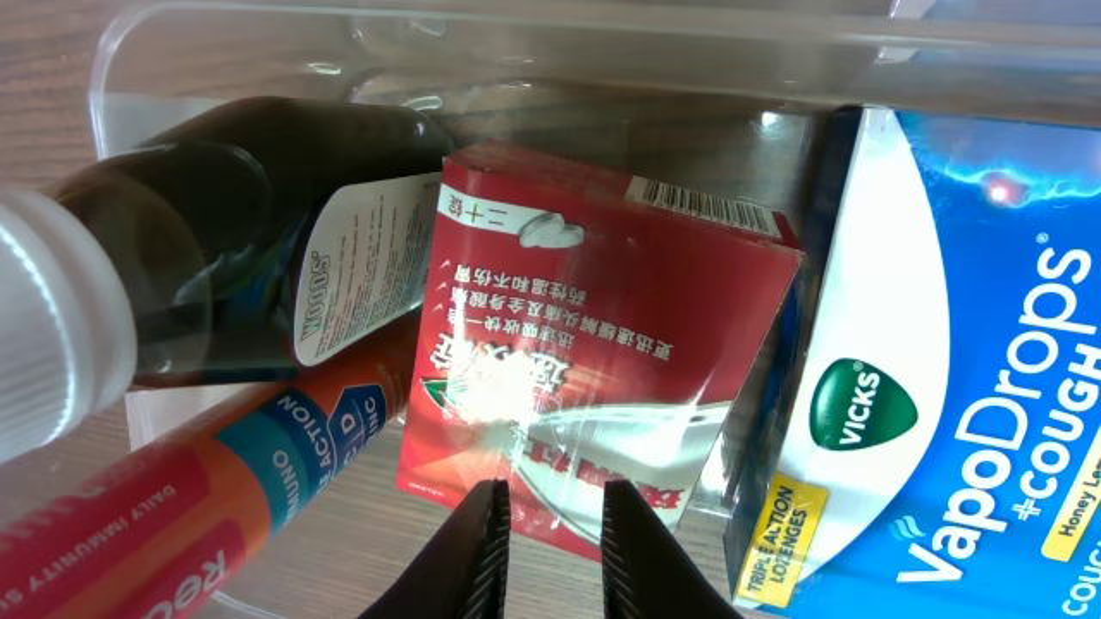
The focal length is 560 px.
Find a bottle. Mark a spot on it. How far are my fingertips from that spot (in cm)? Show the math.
Where the fingertips would meet: pixel (544, 512), depth ≈ 9.5 cm
Bottle: pixel (209, 260), depth ≈ 8.3 cm
Forward = object depth - fingertip depth = 8.3 - 9.5 = -1.2 cm
Right of the fingertips ≈ -5.0 cm
Down from the fingertips ≈ -4.2 cm
Distance = √(forward² + right² + down²) = √((-1.2)² + (-5.0)² + (-4.2)²) = 6.6 cm
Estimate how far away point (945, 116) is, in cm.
9.5
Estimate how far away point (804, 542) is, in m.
0.119
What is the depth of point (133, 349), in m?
0.075
